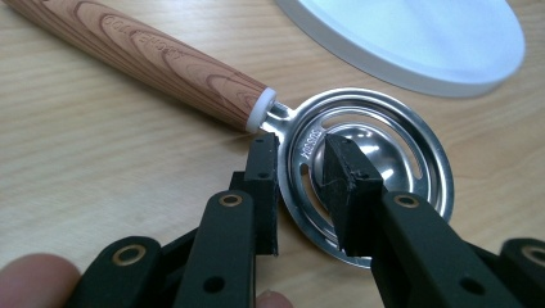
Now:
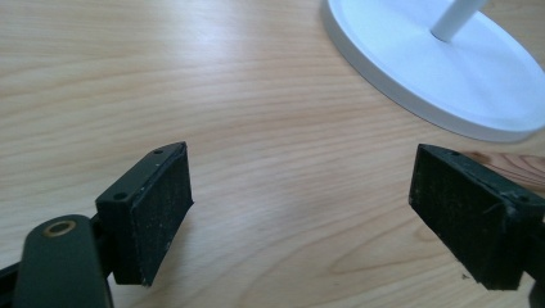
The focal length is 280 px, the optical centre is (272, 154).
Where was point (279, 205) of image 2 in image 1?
[167, 189]
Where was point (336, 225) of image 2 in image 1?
hidden
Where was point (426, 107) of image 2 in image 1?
[370, 59]
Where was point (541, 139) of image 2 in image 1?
[506, 91]
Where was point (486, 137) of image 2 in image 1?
[441, 92]
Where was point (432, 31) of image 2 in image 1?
out of view
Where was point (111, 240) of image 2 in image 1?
on the gripper
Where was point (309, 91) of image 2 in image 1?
[226, 47]
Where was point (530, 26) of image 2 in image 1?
out of view
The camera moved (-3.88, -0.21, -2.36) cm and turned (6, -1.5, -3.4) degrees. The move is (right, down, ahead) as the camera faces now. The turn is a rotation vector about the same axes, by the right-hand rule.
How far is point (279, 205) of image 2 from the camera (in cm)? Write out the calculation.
In image 1: (167, 189)
Lens distortion: small
With the camera's turn undone = (167, 189) rotated by (-6, 1.5, 3.4) degrees = (171, 213)
Shift in x = 171 − 279 = -108 px
Pixels from centre = 171 − 272 = -101 px
Depth = (focal length × move right − pixels from centre × move ahead) / shift = (280 × (-3.88) − (-101) × (-2.36)) / (-108) = (-1086.4 − 238.36) / (-108) = -1324.76 / (-108) = 12.3 cm
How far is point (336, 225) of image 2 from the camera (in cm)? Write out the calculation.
In image 1: hidden, so can't triangulate
Depth by eye ≈ 12.4 cm
